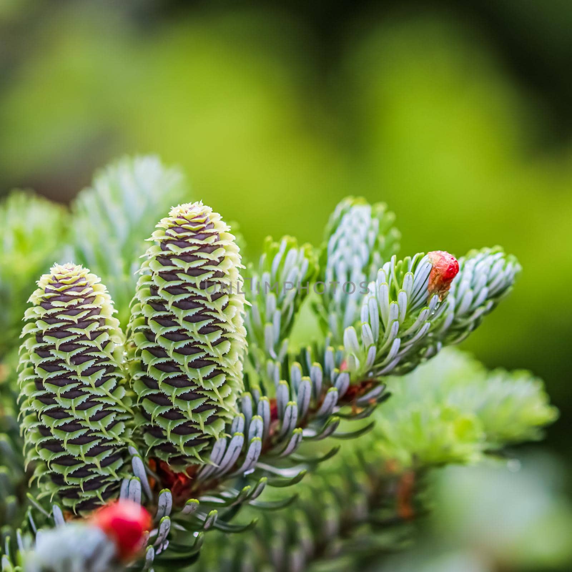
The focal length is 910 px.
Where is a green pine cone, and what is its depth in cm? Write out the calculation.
Location: (186, 335)
Endpoints: (180, 466), (196, 202)
Apparent size = √((196 − 180)² + (466 − 202)²) = 264 px
True size ≈ 5.6 cm
Distance from the camera = focal length × true size ÷ apparent size = 910 × 5.6 ÷ 264 = 19.3 cm
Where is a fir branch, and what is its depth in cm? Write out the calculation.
Location: (353, 260)
Endpoints: (332, 342), (370, 205)
Apparent size = √((370 − 332)² + (342 − 205)²) = 142 px
True size ≈ 3.6 cm
Distance from the camera = focal length × true size ÷ apparent size = 910 × 3.6 ÷ 142 = 23.1 cm
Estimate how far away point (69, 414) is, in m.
0.191
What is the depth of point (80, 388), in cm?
18.9
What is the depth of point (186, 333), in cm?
19.0
